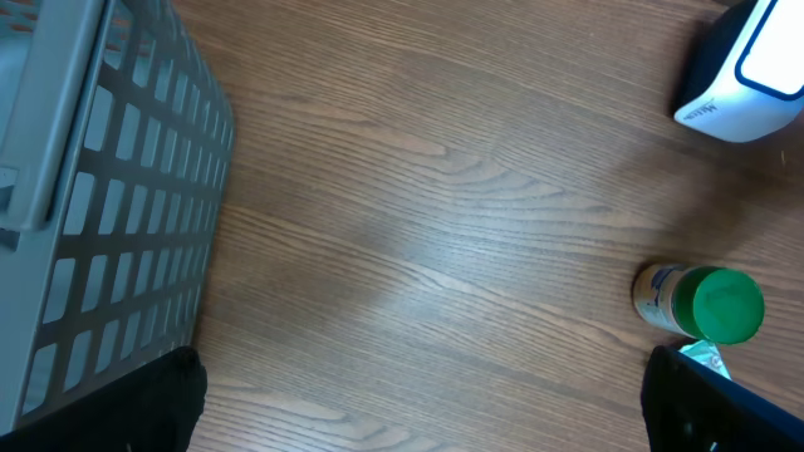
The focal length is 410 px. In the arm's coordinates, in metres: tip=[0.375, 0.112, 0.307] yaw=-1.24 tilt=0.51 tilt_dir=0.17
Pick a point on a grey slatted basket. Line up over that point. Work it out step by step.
Grey slatted basket: pixel (118, 121)
Where the gripper would land: (374, 276)
Gap right in the image ≈ -0.115 m
Gap up in the image ≈ 0.081 m
Image right, in the arm's axes = (cos(yaw), sin(yaw)) = (cos(-1.24), sin(-1.24)) = (0.325, -0.946)
Image up, in the arm's axes = (-sin(yaw), cos(yaw)) = (0.946, 0.325)
Move = gap right · image right + gap up · image up = -0.115 · (0.325, -0.946) + 0.081 · (0.946, 0.325) = (0.039, 0.135) m
New position = tip + move = (0.375, 0.112) + (0.039, 0.135) = (0.414, 0.247) m
Length of the move = √(0.039² + 0.135²) = 0.141 m
Lined up before moving (within 0.02 m)? 0.141 ≥ 0.02, so no
